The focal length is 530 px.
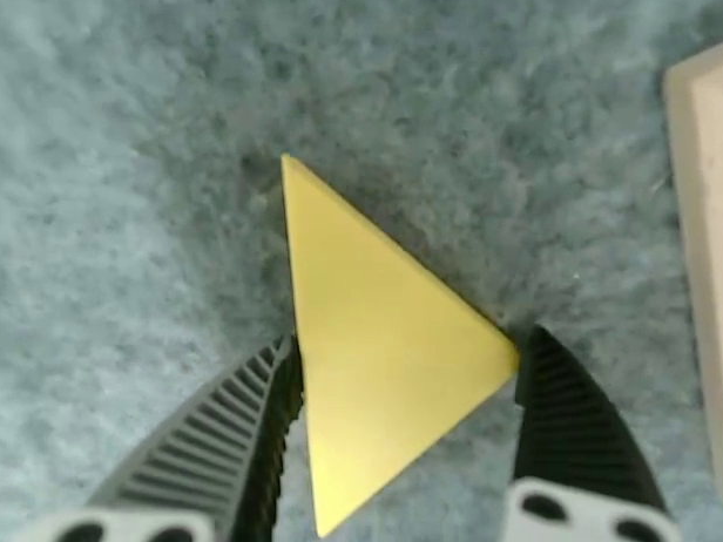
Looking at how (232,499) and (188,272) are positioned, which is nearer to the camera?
(232,499)

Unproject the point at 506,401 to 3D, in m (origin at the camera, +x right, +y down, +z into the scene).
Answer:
(0.034, 0.030, 0.123)

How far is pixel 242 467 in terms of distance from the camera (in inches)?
3.33

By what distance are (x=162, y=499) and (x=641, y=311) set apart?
0.100 metres

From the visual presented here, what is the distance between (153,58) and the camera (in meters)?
0.093

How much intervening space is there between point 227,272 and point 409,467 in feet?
0.212

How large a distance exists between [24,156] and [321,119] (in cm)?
5.6

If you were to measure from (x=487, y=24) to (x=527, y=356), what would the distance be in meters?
0.064

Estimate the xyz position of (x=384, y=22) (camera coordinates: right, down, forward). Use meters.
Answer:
(0.004, -0.042, 0.091)

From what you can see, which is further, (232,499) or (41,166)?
(41,166)

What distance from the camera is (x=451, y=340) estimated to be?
111 millimetres

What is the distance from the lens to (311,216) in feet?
0.330

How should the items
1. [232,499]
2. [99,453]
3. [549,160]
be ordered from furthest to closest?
[99,453] > [549,160] > [232,499]

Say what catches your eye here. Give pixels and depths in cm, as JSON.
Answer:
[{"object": "yellow triangle", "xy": [378, 377], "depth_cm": 11.4}]

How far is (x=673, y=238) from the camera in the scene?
10.7 cm

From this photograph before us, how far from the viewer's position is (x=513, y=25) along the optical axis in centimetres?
9.1

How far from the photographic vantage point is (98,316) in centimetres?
10.8

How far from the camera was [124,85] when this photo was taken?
9.5 centimetres
